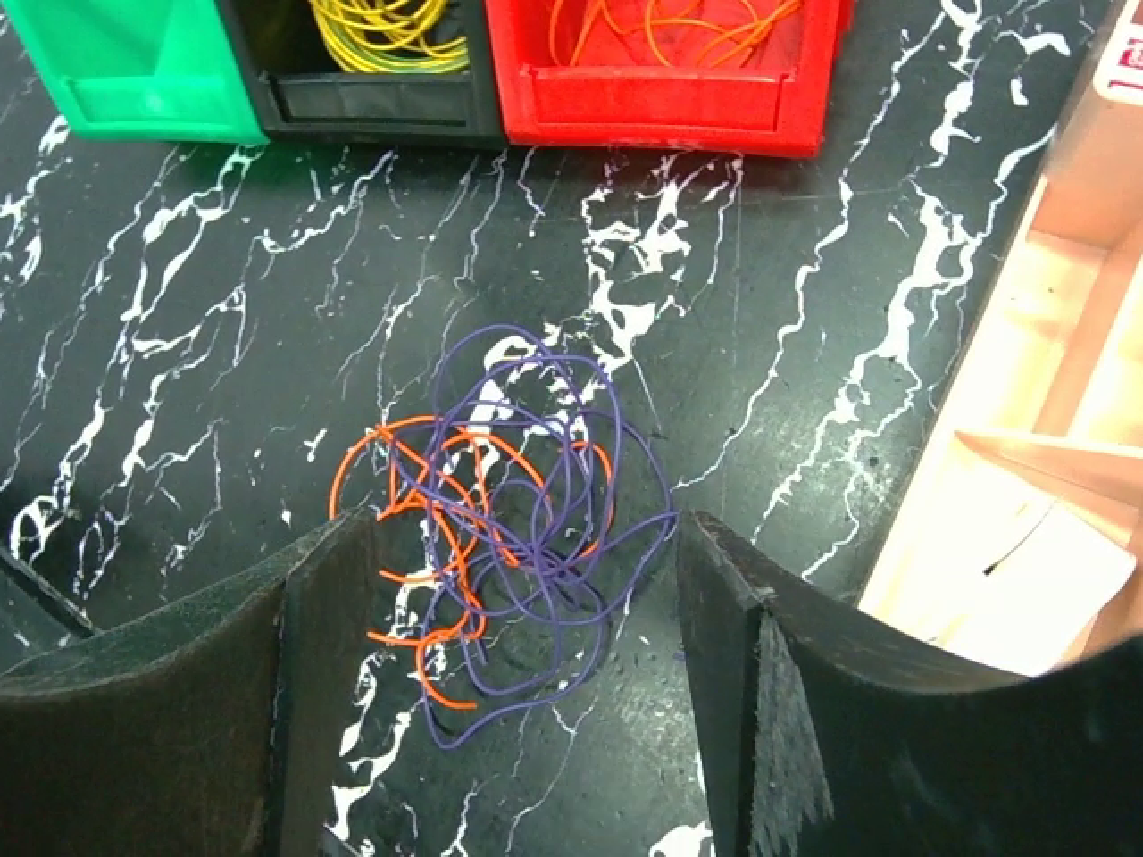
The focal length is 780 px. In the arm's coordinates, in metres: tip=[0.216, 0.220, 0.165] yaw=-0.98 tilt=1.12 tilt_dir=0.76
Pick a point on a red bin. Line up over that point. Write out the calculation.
Red bin: pixel (590, 84)
Where the gripper would land: (674, 566)
Error right in the image ≈ -0.013 m
Error up in the image ≈ 0.173 m
Image right, in the arm's axes = (cos(yaw), sin(yaw)) = (cos(-0.98), sin(-0.98)) = (0.557, -0.830)
Image up, in the arm's axes = (-sin(yaw), cos(yaw)) = (0.830, 0.557)
Move = error right · image right + error up · image up = -0.013 · (0.557, -0.830) + 0.173 · (0.830, 0.557) = (0.136, 0.107) m
New position = tip + move = (0.216, 0.220) + (0.136, 0.107) = (0.352, 0.327) m
Distance to move = √(0.136² + 0.107²) = 0.173 m
Lined up to begin with (within 0.02 m)? 0.173 ≥ 0.02, so no
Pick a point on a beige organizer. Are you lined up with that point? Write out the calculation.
Beige organizer: pixel (1136, 375)
Where the gripper would land: (674, 566)
Error right in the image ≈ 0.152 m
Error up in the image ≈ 0.053 m
Image right, in the arm's axes = (cos(yaw), sin(yaw)) = (cos(-0.98), sin(-0.98)) = (0.557, -0.830)
Image up, in the arm's axes = (-sin(yaw), cos(yaw)) = (0.830, 0.557)
Move = error right · image right + error up · image up = 0.152 · (0.557, -0.830) + 0.053 · (0.830, 0.557) = (0.129, -0.097) m
New position = tip + move = (0.216, 0.220) + (0.129, -0.097) = (0.345, 0.123) m
Distance to move = √(0.129² + (-0.097)²) = 0.161 m
Lined up (within 0.02 m)? 0.161 ≥ 0.02, so no
